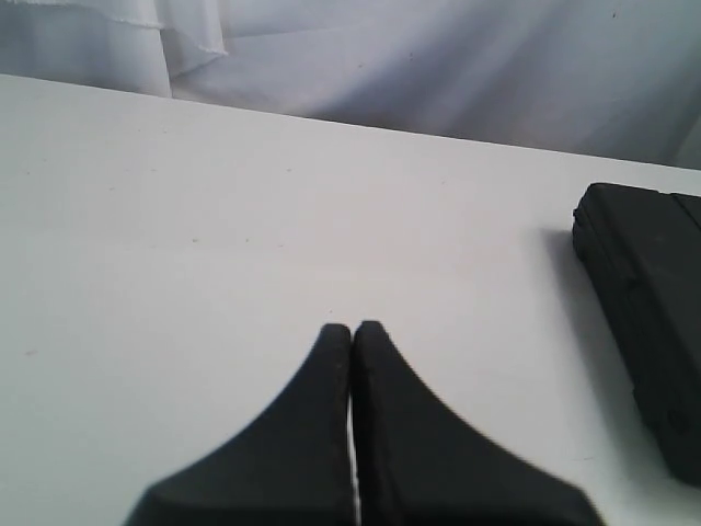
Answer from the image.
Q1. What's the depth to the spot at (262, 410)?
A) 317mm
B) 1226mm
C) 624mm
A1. A

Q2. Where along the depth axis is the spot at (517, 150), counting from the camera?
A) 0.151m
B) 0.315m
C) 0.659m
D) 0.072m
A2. C

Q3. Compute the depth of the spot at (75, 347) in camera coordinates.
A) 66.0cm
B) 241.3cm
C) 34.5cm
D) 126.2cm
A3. C

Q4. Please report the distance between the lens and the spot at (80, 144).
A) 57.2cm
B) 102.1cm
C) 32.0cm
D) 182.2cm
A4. A

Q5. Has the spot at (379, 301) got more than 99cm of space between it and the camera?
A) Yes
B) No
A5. B

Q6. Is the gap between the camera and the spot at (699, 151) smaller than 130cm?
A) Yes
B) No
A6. A

